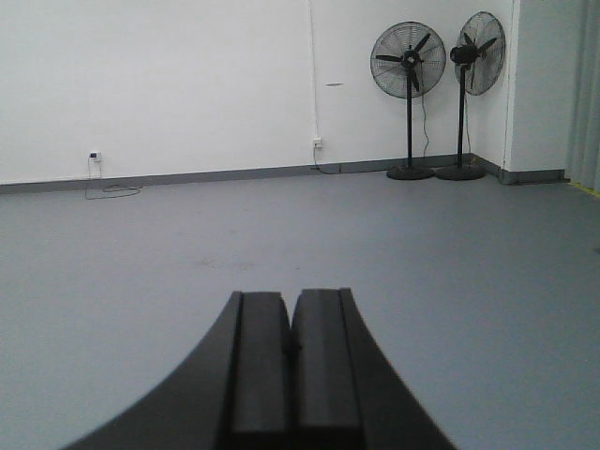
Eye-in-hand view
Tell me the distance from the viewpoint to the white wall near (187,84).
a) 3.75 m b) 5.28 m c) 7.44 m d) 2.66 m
a
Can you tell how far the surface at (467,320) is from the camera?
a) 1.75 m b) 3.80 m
a
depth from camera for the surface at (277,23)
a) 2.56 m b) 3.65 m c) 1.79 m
b
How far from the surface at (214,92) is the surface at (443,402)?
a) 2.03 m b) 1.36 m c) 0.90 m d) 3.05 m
d
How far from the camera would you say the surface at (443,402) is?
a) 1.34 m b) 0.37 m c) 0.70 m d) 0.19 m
a
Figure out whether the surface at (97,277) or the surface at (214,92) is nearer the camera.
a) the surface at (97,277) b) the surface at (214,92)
a
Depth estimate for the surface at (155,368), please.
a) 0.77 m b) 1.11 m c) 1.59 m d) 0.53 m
c
